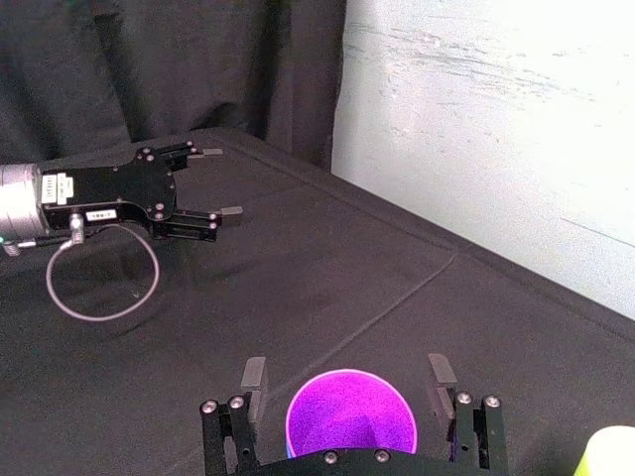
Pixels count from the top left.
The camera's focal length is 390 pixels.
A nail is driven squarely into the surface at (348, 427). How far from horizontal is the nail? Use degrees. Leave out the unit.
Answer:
29
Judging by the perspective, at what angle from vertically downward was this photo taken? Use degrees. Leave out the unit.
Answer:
56
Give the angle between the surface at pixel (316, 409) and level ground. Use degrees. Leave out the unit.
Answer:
76
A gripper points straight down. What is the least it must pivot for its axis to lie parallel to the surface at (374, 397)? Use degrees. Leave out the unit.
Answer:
13
